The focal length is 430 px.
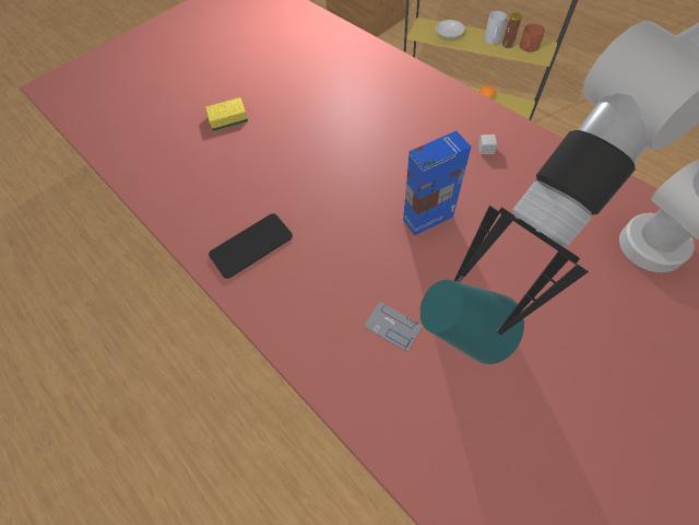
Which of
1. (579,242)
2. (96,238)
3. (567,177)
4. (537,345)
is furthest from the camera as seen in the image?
(96,238)

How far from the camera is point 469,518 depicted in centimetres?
59.0

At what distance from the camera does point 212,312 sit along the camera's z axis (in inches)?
67.25

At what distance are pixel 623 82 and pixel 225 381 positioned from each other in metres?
1.488

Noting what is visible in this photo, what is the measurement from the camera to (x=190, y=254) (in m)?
0.833

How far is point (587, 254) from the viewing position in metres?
0.784

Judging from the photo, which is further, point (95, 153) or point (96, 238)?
point (96, 238)

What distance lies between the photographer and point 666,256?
73.4 centimetres

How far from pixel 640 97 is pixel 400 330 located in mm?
465

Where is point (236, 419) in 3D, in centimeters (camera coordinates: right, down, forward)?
(-39.4, 54.6, 149.6)

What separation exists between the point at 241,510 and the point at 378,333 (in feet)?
3.250

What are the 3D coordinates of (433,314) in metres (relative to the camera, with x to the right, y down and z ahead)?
(0.094, 0.058, 0.484)

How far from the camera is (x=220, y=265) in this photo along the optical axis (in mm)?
807

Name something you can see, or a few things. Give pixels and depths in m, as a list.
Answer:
- cup (471,319): 0.460 m
- phone (250,245): 0.826 m
- card (393,326): 0.735 m
- sponge (226,114): 0.987 m

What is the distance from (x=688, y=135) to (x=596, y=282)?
1.844m

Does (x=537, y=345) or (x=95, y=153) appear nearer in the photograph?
(x=537, y=345)

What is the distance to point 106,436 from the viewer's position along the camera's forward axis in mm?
1492

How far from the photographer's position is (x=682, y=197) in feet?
2.126
